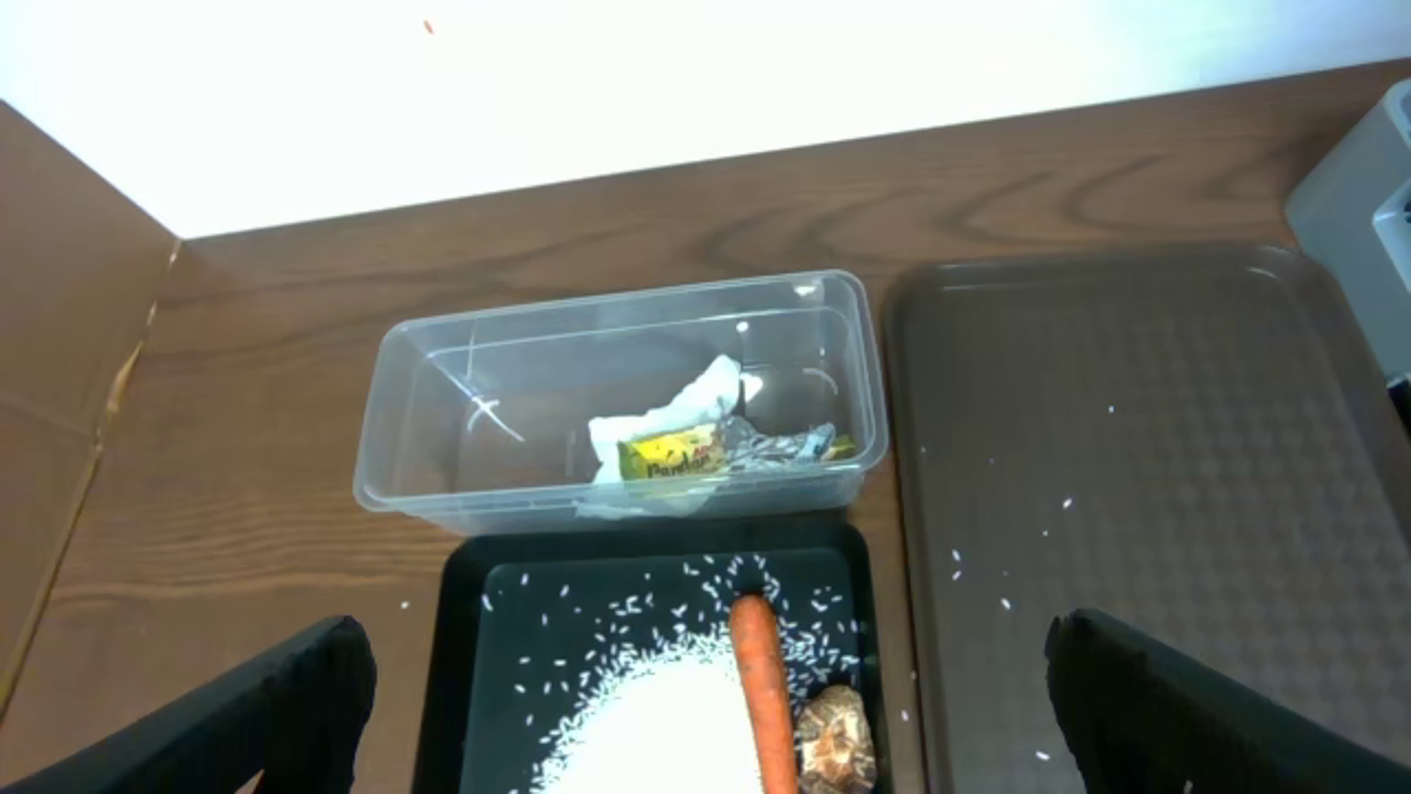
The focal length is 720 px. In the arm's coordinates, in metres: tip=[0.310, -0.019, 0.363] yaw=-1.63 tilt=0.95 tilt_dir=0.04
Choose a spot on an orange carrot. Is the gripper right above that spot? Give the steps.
Orange carrot: pixel (752, 616)
Where the gripper would land: (789, 743)
Error right in the picture ≈ -0.019 m
Error up in the picture ≈ 0.068 m
Picture right, in the arm's axes = (cos(yaw), sin(yaw)) = (cos(-1.63), sin(-1.63)) = (-0.059, -0.998)
Picture up, in the arm's axes = (-sin(yaw), cos(yaw)) = (0.998, -0.059)
Move = error right · picture right + error up · picture up = -0.019 · (-0.059, -0.998) + 0.068 · (0.998, -0.059) = (0.069, 0.015) m
Target = tip + move = (0.310, -0.019) + (0.069, 0.015) = (0.379, -0.004) m
Distance to move = √(0.069² + 0.015²) = 0.071 m
Lined up (within 0.02 m)? 0.071 ≥ 0.02, so no
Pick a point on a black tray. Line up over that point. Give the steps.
Black tray: pixel (477, 753)
Where the gripper would land: (789, 743)
Error right in the picture ≈ -0.193 m
Error up in the picture ≈ -0.006 m
Picture right, in the arm's axes = (cos(yaw), sin(yaw)) = (cos(-1.63), sin(-1.63)) = (-0.059, -0.998)
Picture up, in the arm's axes = (-sin(yaw), cos(yaw)) = (0.998, -0.059)
Move = error right · picture right + error up · picture up = -0.193 · (-0.059, -0.998) + (-0.006) · (0.998, -0.059) = (0.005, 0.193) m
Target = tip + move = (0.310, -0.019) + (0.005, 0.193) = (0.315, 0.174) m
Distance to move = √(0.005² + 0.193²) = 0.193 m
Lined up before the move (within 0.02 m)? 0.193 ≥ 0.02, so no
